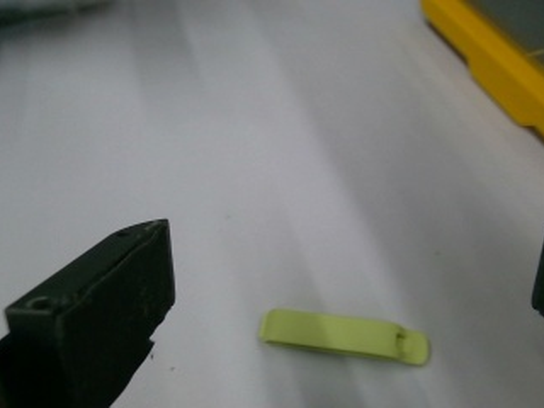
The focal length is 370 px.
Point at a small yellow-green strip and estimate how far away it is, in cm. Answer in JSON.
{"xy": [345, 337], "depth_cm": 14.6}
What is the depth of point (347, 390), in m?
0.144
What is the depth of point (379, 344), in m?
0.144
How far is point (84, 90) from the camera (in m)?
0.255
